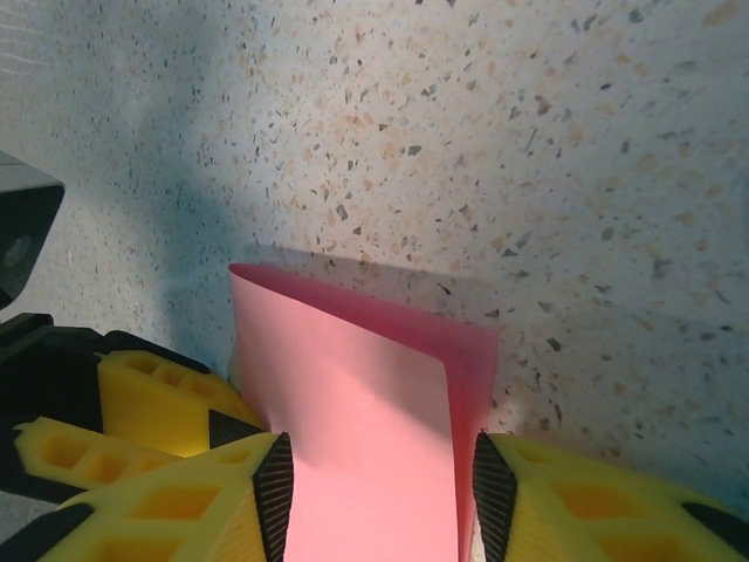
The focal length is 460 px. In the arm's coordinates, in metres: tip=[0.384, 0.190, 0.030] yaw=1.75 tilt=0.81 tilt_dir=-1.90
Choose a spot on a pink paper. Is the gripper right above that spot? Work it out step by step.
Pink paper: at (378, 385)
Going straight down, the gripper lands at: (433, 429)
Offset right in the picture ≈ -0.017 m
Offset up in the picture ≈ 0.007 m
Picture right, in the arm's axes = (cos(yaw), sin(yaw)) = (cos(1.75), sin(1.75)) = (-0.178, 0.984)
Picture up, in the arm's axes = (-sin(yaw), cos(yaw)) = (-0.984, -0.178)
Move = offset right × picture right + offset up × picture up = -0.017 × (-0.178, 0.984) + 0.007 × (-0.984, -0.178) = (-0.004, -0.018) m
New position = tip + move = (0.384, 0.190) + (-0.004, -0.018) = (0.380, 0.172) m
Distance to move = √((-0.004)² + (-0.018)²) = 0.018 m
Lined up (within 0.02 m)? 0.018 < 0.02, so yes
